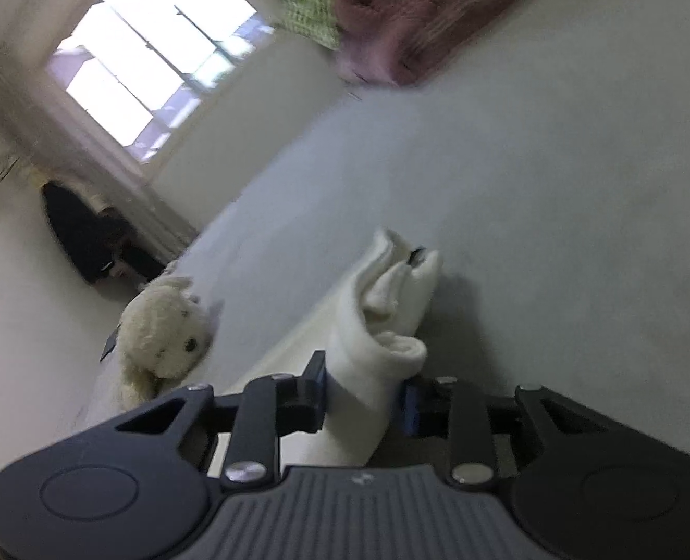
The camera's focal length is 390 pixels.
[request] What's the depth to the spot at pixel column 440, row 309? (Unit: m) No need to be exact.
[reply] 0.23 metres
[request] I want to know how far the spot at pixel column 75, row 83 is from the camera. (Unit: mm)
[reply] 1960 millimetres
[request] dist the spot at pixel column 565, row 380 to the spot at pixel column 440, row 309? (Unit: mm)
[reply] 98 millimetres
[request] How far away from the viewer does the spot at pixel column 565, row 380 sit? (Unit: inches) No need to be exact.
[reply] 6 inches
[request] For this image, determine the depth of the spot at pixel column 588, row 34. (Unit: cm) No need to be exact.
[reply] 29 centimetres
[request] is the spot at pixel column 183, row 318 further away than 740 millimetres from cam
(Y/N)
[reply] N
